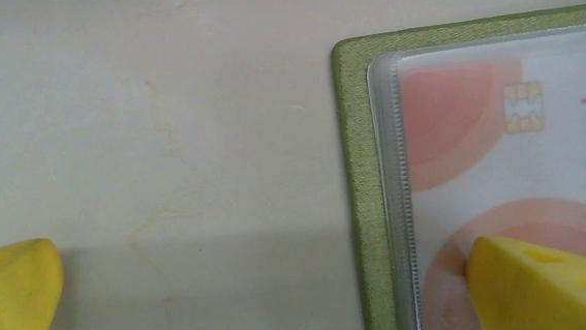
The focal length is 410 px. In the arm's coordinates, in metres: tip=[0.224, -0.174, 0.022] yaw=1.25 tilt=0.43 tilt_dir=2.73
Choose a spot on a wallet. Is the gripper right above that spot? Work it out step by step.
Wallet: at (367, 191)
Where the gripper would land: (261, 246)
Gap right in the picture ≈ 0.026 m
Gap up in the picture ≈ 0.014 m
Picture right, in the arm's axes = (cos(yaw), sin(yaw)) = (cos(1.25), sin(1.25)) = (0.315, 0.949)
Picture up, in the arm's axes = (-sin(yaw), cos(yaw)) = (-0.949, 0.315)
Move = gap right × picture right + gap up × picture up = 0.026 × (0.315, 0.949) + 0.014 × (-0.949, 0.315) = (-0.005, 0.029) m
Target = tip + move = (0.224, -0.174) + (-0.005, 0.029) = (0.219, -0.145) m
Length of the move = √((-0.005)² + 0.029²) = 0.029 m
Lined up (within 0.02 m)? 0.029 ≥ 0.02, so no
